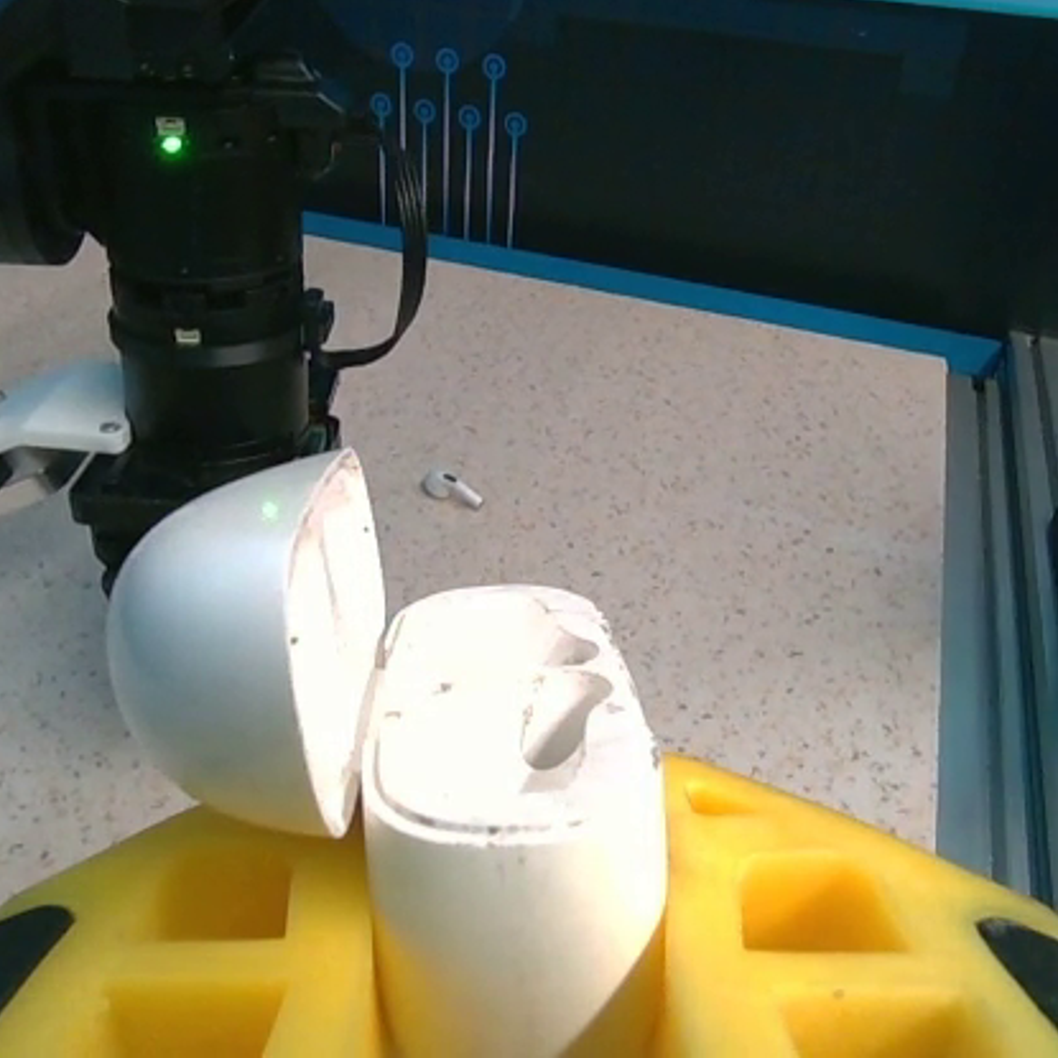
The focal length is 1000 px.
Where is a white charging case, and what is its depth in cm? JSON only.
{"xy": [513, 814], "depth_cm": 5.8}
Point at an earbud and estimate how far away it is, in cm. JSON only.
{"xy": [449, 488], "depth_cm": 49.5}
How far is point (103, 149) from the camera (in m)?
0.266
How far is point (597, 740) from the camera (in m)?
0.066
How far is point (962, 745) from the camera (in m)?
0.396
